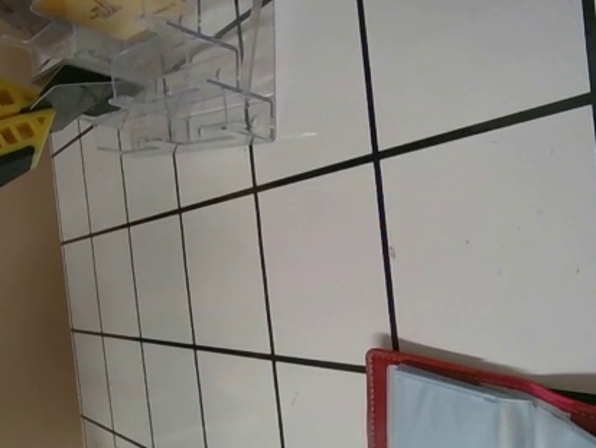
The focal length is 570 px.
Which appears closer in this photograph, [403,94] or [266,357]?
[403,94]

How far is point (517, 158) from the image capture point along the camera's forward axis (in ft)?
0.680

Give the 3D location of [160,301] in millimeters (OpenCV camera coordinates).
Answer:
(-110, 62, 454)

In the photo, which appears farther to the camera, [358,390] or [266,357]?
[266,357]

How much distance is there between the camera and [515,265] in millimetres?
209

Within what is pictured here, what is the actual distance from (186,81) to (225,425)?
0.769 ft

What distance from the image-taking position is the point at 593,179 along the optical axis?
0.609 ft

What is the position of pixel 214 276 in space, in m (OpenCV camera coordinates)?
(-0.056, 0.036, 0.385)

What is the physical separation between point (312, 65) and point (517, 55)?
115 millimetres

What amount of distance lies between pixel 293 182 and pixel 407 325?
103 millimetres

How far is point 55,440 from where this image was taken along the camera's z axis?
0.685 metres

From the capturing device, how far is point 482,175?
0.219 m

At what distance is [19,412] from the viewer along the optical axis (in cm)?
66.9

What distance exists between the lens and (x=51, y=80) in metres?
0.336

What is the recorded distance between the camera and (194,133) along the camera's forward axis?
0.392 metres

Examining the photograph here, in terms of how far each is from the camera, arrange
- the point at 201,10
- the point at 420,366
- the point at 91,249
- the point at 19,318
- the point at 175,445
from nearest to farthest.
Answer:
the point at 420,366 → the point at 201,10 → the point at 175,445 → the point at 91,249 → the point at 19,318

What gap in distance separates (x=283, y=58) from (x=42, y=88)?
0.149 meters

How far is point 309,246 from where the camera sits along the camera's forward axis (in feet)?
0.995

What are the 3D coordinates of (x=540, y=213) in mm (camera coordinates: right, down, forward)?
(86, -4, 201)

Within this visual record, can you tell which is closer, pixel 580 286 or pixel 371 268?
pixel 580 286

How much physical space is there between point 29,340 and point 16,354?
0.022 meters

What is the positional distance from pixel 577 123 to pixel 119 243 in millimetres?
417

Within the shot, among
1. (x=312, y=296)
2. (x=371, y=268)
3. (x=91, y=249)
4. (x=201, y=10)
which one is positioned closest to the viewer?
(x=371, y=268)
